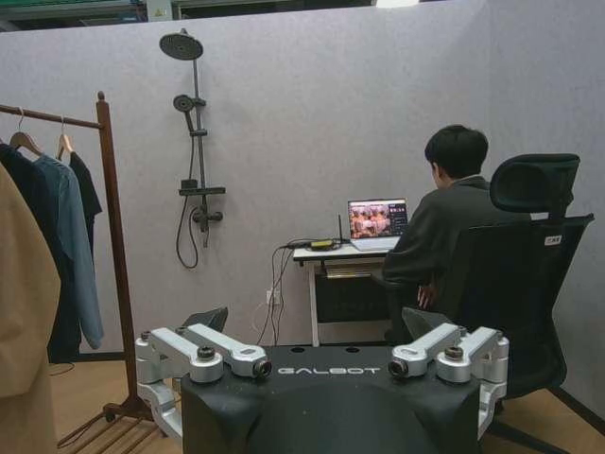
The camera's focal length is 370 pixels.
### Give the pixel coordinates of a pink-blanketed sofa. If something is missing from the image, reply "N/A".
N/A

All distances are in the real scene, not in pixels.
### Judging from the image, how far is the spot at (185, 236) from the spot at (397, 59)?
The direct distance between the spot at (185, 236) and the spot at (397, 59) works out to 1.70 m.

